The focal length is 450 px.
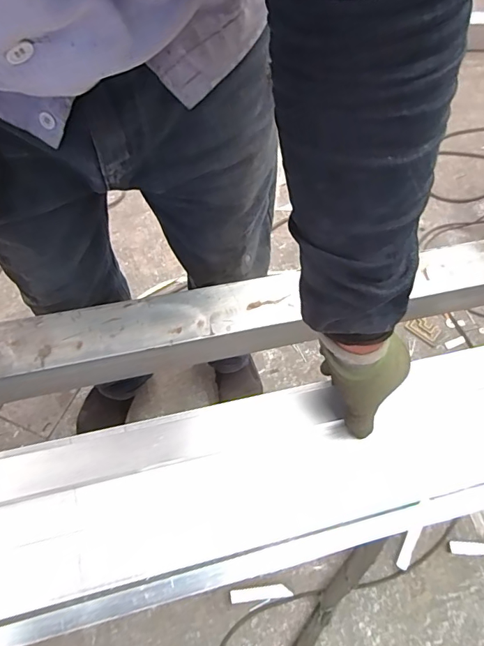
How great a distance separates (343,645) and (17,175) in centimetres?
95.0

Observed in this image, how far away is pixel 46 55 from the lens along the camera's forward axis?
229mm

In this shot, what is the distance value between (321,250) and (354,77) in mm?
119

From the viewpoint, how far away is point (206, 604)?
2.785ft

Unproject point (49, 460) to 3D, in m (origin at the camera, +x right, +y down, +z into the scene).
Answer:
(-0.197, 0.141, 0.455)

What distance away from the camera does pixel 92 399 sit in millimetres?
1022

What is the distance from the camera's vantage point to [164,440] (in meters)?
0.49

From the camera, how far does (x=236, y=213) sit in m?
0.59

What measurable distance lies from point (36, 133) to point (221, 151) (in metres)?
0.18

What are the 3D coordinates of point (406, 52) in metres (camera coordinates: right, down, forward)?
(0.081, -0.133, 0.220)

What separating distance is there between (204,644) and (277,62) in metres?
0.94

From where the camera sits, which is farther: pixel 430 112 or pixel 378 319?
pixel 378 319

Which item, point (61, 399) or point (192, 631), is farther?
point (61, 399)

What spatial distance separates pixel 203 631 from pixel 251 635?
0.09m

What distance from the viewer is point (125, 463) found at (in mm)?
462

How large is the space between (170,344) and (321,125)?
0.37 metres

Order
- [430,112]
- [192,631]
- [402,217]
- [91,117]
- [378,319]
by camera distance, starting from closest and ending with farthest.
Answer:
[430,112] < [402,217] < [378,319] < [91,117] < [192,631]

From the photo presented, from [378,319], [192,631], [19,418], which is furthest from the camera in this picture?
[19,418]

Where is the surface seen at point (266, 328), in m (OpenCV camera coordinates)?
(0.032, 0.007, 0.601)

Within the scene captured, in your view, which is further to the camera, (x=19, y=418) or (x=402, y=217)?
(x=19, y=418)

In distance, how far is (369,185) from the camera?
0.902 feet

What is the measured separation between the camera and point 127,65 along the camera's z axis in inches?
9.80

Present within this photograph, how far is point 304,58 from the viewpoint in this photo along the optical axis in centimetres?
23.8
